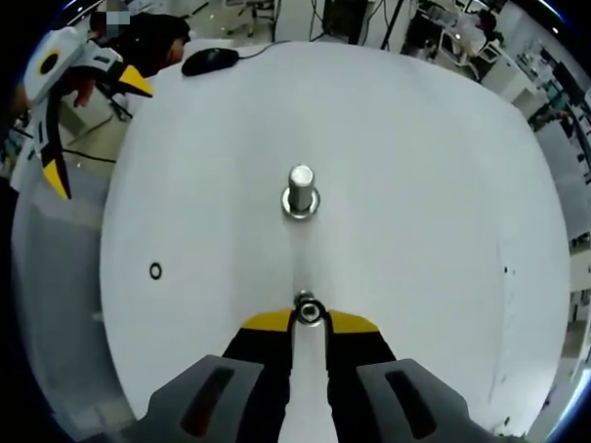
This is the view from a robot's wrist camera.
Need depth of the spot at [155, 221] from the camera. [cm] -> 19.9 cm
Work out how far the spot at [187, 212] is from the camera's viewpoint. [cm] -> 20.2 cm
How far off is the spot at [357, 146] from the spot at [263, 145]? [cm] -> 10.9 cm
Estimate depth: the spot at [263, 145]. [cm] -> 22.4 cm
Any idea how far the spot at [187, 212] is from the spot at [389, 177]? [cm] -> 22.7 cm
